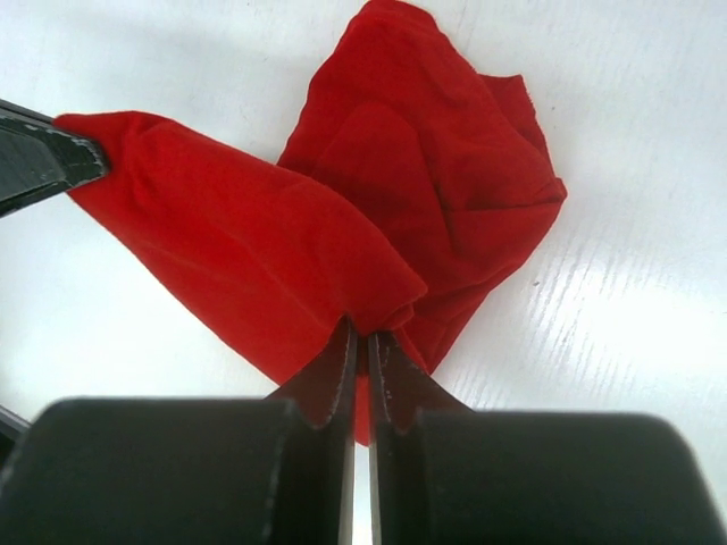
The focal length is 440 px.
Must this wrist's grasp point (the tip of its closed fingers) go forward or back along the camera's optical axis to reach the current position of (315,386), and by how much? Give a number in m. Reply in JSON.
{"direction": "back", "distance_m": 0.062}

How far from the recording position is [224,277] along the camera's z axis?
0.189 m

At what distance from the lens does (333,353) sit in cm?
10.8

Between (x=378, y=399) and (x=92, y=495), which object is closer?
(x=92, y=495)

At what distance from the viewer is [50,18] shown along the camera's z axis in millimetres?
375

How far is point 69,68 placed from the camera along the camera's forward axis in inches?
14.58

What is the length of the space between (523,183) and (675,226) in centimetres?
9.3

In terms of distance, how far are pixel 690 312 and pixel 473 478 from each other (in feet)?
0.947

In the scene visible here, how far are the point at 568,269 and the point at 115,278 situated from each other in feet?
1.118

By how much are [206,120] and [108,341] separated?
0.197 meters

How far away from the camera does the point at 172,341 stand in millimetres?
348

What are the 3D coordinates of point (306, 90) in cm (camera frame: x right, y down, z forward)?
(-4.1, -13.1, 31.6)

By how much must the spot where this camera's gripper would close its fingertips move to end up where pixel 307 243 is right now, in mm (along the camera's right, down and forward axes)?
(-18, -28, 4)

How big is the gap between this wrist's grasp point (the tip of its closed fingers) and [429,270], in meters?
0.123

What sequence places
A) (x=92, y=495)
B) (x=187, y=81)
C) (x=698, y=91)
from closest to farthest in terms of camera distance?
(x=92, y=495)
(x=698, y=91)
(x=187, y=81)

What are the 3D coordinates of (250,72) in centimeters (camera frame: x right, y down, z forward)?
(-8.4, -14.9, 32.6)

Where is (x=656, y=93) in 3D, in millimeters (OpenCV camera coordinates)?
(171, -106, 259)

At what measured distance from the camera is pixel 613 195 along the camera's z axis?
0.265 meters

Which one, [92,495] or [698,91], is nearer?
[92,495]

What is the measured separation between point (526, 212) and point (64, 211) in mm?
369

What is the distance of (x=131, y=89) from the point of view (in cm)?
35.4

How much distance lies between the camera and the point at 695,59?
254 mm

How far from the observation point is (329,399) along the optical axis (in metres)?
0.081

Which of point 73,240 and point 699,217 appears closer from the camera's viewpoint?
point 699,217

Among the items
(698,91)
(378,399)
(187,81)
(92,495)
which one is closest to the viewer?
(92,495)

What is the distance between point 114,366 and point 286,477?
38.7 cm

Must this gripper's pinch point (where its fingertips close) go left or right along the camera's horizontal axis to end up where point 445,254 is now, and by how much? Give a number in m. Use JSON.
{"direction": "right", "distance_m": 0.050}
